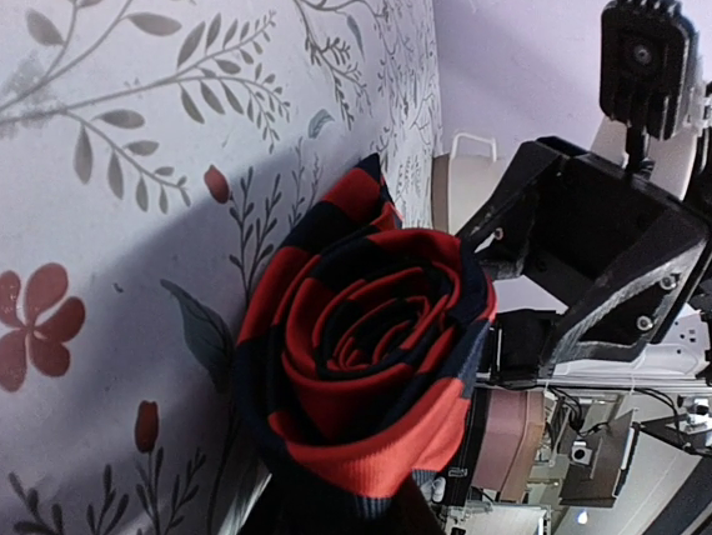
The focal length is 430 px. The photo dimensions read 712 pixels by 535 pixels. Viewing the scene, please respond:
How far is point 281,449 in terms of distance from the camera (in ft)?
0.215

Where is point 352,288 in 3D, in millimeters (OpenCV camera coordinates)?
(-1, 5, 106)

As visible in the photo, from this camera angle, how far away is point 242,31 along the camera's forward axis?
86 millimetres

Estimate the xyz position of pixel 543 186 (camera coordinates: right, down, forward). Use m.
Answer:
(0.081, -0.034, 0.170)

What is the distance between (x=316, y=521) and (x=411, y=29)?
344mm

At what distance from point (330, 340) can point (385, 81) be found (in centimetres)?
17.7

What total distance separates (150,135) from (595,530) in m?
4.770

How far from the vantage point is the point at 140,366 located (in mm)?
64

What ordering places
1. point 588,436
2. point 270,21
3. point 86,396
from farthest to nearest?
point 588,436, point 270,21, point 86,396

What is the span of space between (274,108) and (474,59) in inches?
20.54

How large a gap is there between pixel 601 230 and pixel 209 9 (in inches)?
6.68

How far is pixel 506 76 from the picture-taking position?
52.9cm

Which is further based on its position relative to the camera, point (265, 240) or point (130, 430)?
point (265, 240)

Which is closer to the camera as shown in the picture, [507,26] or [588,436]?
[507,26]

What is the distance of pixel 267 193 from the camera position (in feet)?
0.343

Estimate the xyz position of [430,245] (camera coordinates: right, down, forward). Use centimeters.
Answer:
(2.0, -0.6, 11.4)

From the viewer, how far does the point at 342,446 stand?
0.063m

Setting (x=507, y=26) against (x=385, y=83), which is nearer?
(x=385, y=83)

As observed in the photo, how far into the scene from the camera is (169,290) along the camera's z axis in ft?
0.234

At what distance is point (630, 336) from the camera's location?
0.487 feet

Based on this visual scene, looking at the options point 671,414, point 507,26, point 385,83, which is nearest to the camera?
point 385,83

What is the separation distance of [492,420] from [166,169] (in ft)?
2.669

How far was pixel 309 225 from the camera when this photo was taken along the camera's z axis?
0.122 meters
